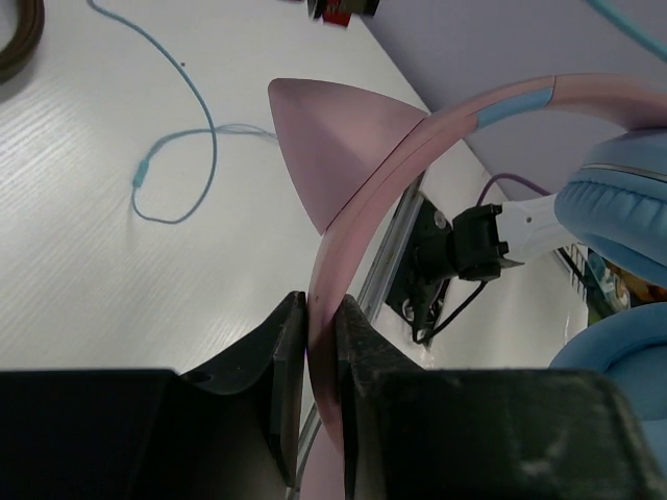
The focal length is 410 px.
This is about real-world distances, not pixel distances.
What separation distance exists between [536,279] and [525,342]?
0.509ft

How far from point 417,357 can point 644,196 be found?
0.450m

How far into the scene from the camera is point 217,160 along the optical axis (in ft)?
1.350

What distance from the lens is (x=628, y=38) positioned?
538 mm

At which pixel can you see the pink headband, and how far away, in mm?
[417,141], 113 mm

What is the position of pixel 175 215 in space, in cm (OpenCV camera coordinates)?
(-14.7, -3.7, 37.1)

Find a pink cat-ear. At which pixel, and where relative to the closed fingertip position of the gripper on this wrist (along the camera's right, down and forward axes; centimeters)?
(334, 135), offset (0.5, -5.1, -3.1)

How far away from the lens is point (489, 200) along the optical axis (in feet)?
2.526

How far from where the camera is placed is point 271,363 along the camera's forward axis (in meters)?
0.083

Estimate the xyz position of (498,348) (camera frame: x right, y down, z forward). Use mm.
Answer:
(274, 157, 687)

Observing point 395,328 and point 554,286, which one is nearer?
point 395,328

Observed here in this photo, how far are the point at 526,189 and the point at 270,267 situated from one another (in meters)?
0.582

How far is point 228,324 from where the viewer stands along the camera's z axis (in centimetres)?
38.3

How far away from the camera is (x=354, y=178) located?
0.116m

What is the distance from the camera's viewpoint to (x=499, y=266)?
479 millimetres

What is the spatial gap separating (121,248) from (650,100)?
0.348 meters

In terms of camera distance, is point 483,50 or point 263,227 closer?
point 263,227

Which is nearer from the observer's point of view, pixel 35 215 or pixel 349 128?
pixel 349 128

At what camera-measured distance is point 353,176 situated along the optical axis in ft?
0.380
